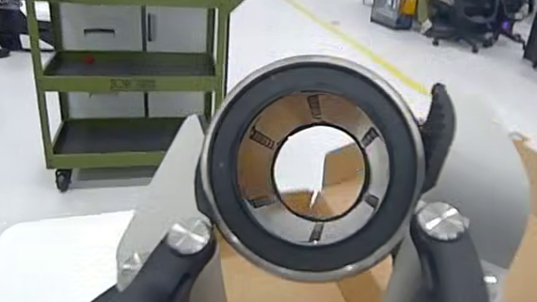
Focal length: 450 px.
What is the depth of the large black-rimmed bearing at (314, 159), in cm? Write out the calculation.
Actual size ≈ 5.0 cm
Endpoints: (269, 270), (354, 64)
Size in the image = √((354 − 269)² + (270 − 64)²) = 223 px
Distance from the camera = focal length × actual size / size in the image = 450 × 5.0 / 223 = 10.1 cm
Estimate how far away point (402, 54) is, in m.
3.543
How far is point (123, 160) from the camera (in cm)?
164.2
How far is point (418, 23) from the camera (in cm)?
430.5
